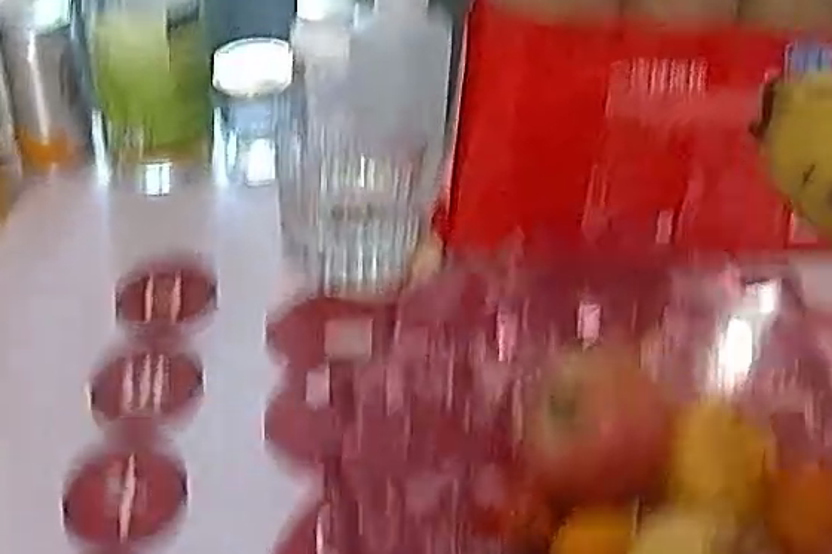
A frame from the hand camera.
1. Suppose the bottle at <147, 40> stays put and the red apple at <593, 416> gets nudged toward it. Seen from the camera, does the red apple slide right or left?
left
2. Poking the bottle at <147, 40> so it drifts away from the red apple: left or right side, as the camera sees it?
right
3. Trimming the image upward from its lower edge, which of the bottle at <147, 40> or the red apple is the first to be trimmed off?
the red apple
